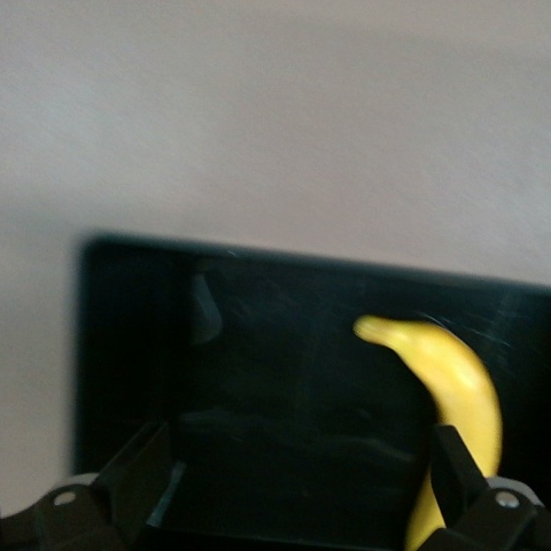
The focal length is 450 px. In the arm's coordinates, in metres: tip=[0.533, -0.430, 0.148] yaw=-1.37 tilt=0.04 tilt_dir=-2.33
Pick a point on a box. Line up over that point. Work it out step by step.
Box: at (131, 346)
Going straight down, the gripper lands at: (308, 343)
Offset right in the image: about -0.111 m
Offset up in the image: about 0.008 m
Image right, in the arm's axes = (cos(yaw), sin(yaw)) = (cos(-1.37), sin(-1.37)) = (0.199, -0.980)
Image up, in the arm's axes = (-sin(yaw), cos(yaw)) = (0.980, 0.199)
Move = offset right * image right + offset up * image up = -0.111 * (0.199, -0.980) + 0.008 * (0.980, 0.199) = (-0.014, 0.110) m
New position = tip + move = (0.533, -0.430) + (-0.014, 0.110) = (0.519, -0.320) m
Length of the move = sqrt((-0.014)^2 + 0.110^2) = 0.111 m
Lined up to begin with (within 0.02 m)? 0.111 >= 0.02, so no
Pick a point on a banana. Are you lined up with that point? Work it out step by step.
Banana: at (451, 380)
Going straight down, the gripper lands at: (308, 343)
Offset right in the image: about 0.091 m
Offset up in the image: about -0.018 m
Image right, in the arm's axes = (cos(yaw), sin(yaw)) = (cos(-1.37), sin(-1.37)) = (0.199, -0.980)
Image up, in the arm's axes = (-sin(yaw), cos(yaw)) = (0.980, 0.199)
Move = offset right * image right + offset up * image up = 0.091 * (0.199, -0.980) + (-0.018) * (0.980, 0.199) = (0.000, -0.093) m
New position = tip + move = (0.533, -0.430) + (0.000, -0.093) = (0.533, -0.523) m
Length of the move = sqrt(0.000^2 + (-0.093)^2) = 0.093 m
Lined up (within 0.02 m)? 0.093 >= 0.02, so no
